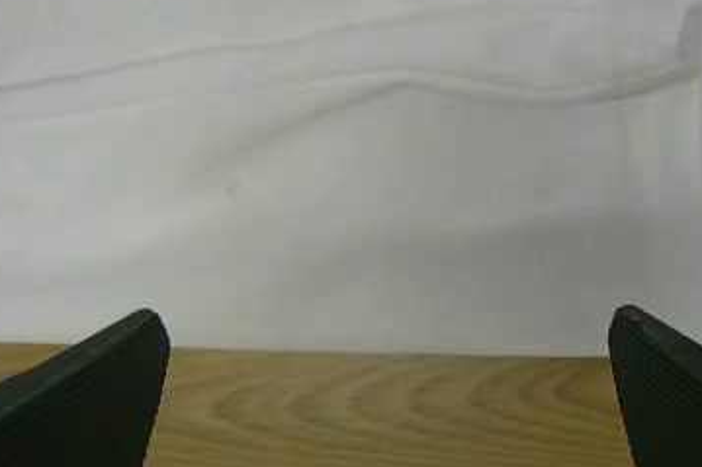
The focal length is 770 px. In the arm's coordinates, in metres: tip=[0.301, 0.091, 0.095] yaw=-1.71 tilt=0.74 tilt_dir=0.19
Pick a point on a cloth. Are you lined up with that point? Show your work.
Cloth: pixel (276, 47)
Where the gripper would land if it went straight down: (471, 241)
Error right in the image ~ -0.059 m
Error up in the image ~ 0.056 m
Image right, in the arm's axes = (cos(yaw), sin(yaw)) = (cos(-1.71), sin(-1.71)) = (-0.139, -0.990)
Image up, in the arm's axes = (-sin(yaw), cos(yaw)) = (0.990, -0.139)
Move = error right * image right + error up * image up = -0.059 * (-0.139, -0.990) + 0.056 * (0.990, -0.139) = (0.064, 0.051) m
Target = tip + move = (0.301, 0.091) + (0.064, 0.051) = (0.365, 0.142) m
Distance to move = sqrt(0.064**2 + 0.051**2) = 0.082 m
Lined up (within 0.02 m)? 0.082 >= 0.02, so no
